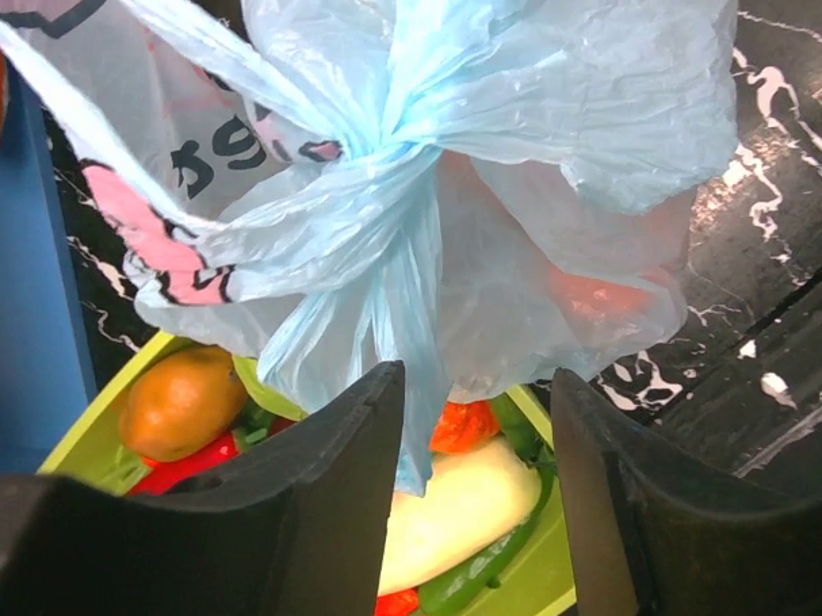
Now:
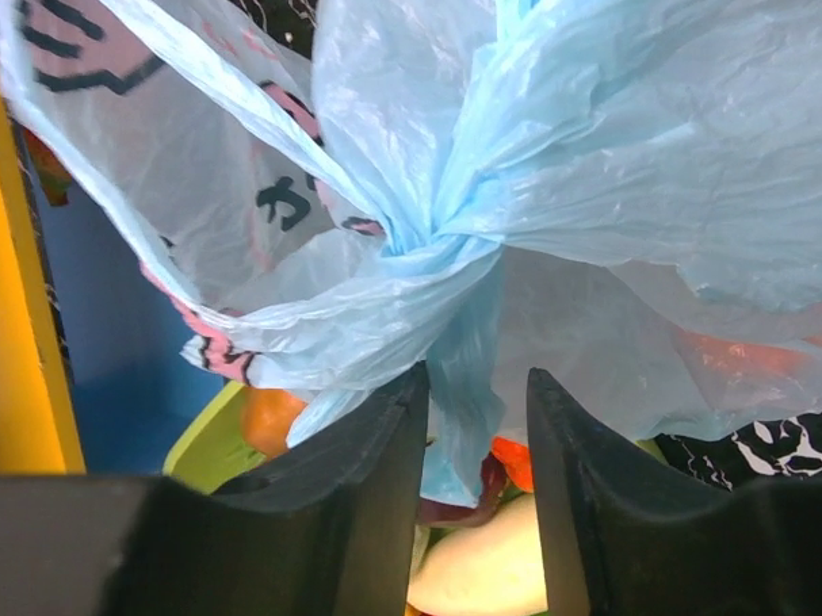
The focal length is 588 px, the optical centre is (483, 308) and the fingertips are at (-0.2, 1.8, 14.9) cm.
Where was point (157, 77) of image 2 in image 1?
[90, 23]
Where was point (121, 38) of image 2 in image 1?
out of view
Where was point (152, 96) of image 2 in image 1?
[84, 42]
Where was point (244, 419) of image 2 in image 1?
[123, 425]
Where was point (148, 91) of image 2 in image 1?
[79, 36]
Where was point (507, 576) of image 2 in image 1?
[416, 539]
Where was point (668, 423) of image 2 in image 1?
[547, 365]
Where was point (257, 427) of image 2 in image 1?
[142, 429]
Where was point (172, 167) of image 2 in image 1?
[111, 108]
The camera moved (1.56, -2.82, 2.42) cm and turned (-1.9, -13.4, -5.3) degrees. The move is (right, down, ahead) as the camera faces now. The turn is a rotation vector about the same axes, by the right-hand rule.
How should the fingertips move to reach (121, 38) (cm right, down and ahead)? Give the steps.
In image 1: out of view, so can't triangulate
Depth by eye ≈ 13.1 cm
Right of the camera ≈ -8.2 cm
Down from the camera ≈ -6.1 cm
From the fingertips = (right, down, depth) − fingertips = (-8.2, -6.1, 13.1) − (-0.2, 1.8, 14.9) = (-8.0, -7.9, -1.8) cm
Between the fingers? no
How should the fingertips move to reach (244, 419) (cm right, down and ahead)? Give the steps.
In image 1: (123, 425)
Lens distortion: small
Corrected for the turn = (123, 425) rotated by (1.9, 13.4, 5.3) degrees = (285, 370)
Parallax in y = 370 − 419 = -49 px
Pixels from centre = 370 − 308 = 62 px
Depth = (focal length × move down − pixels from centre × move ahead) / parallax = (588 × (-2.82) − 62 × 2.42) / (-49) = (-1658.16 − 150.04) / (-49) = -1808.2 / (-49) = 36.9 cm
Right of the camera = (x − centre x) × depth / focal length = (244 − 483) × 36.9 / 588 = -15.0 cm
Down from the camera = (y − centre y) × depth / focal length = (419 − 308) × 36.9 / 588 = 7.0 cm
From the fingertips = (right, down, depth) − fingertips = (-15.0, 7.0, 36.9) − (-0.2, 1.8, 14.9) = (-14.8, 5.2, 22.0) cm
Between the fingers? no
